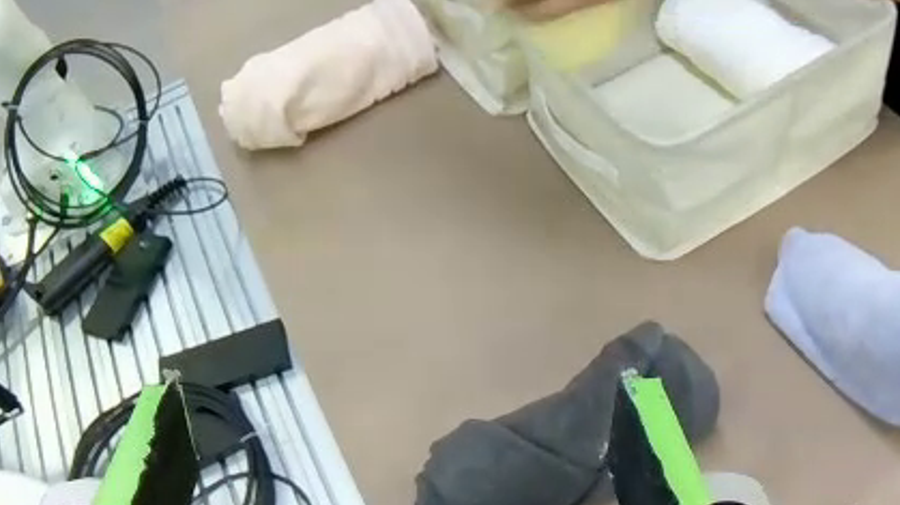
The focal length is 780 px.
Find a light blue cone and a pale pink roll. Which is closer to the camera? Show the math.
Light blue cone: pixel (894, 323), depth ≈ 41.1 cm
Pale pink roll: pixel (329, 67), depth ≈ 76.6 cm
Comparison: 41.1 < 76.6
Closer to the camera: light blue cone
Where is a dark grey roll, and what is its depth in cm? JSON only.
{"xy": [563, 435], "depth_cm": 46.1}
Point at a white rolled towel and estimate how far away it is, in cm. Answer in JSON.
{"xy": [739, 33], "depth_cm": 68.3}
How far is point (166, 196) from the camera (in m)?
1.00
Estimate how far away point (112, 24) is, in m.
2.86
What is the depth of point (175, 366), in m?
0.81
